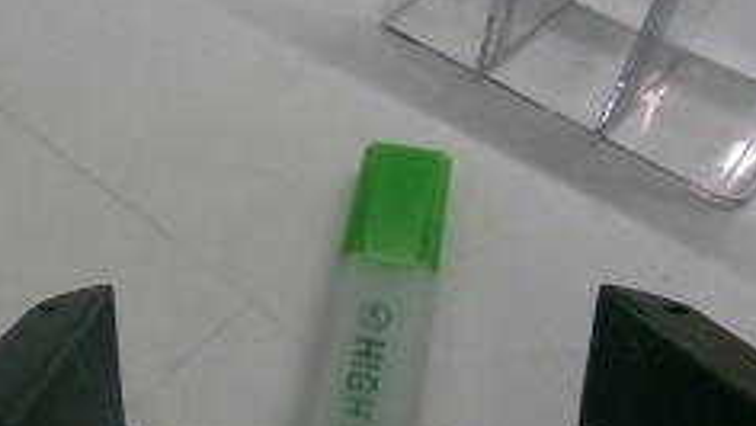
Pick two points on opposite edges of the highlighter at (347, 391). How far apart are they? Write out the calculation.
Physical size ~ 2.3 cm
Edges: (309, 382), (418, 410)
Size in the image = sqrt((418 - 309)**2 + (410 - 382)**2) = 113 px
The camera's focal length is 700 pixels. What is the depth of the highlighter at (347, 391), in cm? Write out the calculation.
Distance from the camera = focal length * physical size / size in the image = 700 * 2.3 / 113 = 14.2 cm
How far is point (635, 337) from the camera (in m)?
0.088
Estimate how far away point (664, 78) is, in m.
0.183
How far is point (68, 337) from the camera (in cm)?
8.1
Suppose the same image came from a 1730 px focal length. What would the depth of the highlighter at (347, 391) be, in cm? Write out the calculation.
Distance from the camera = focal length * physical size / size in the image = 1730 * 2.3 / 113 = 35.2 cm
